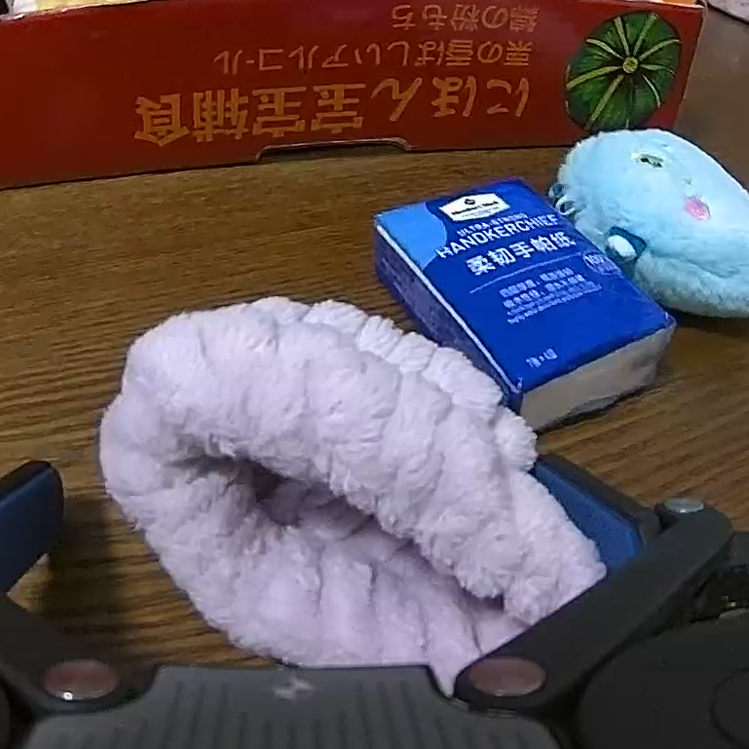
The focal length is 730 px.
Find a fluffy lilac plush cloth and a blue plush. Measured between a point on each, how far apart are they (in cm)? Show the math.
Fluffy lilac plush cloth: at (329, 478), depth: about 11.5 cm
Blue plush: at (649, 197), depth: about 20.2 cm
Offset across the image: about 11.7 cm
Depth offset = 20.2 - 11.5 = 8.7 cm
Distance = sqrt(offset across the image^2 + depth offset^2) = sqrt(11.7^2 + 8.7^2) = 14.6 cm
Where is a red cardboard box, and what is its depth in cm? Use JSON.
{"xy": [221, 78], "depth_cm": 25.4}
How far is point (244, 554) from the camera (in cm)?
12.4
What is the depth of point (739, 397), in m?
0.19
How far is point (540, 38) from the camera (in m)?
0.26
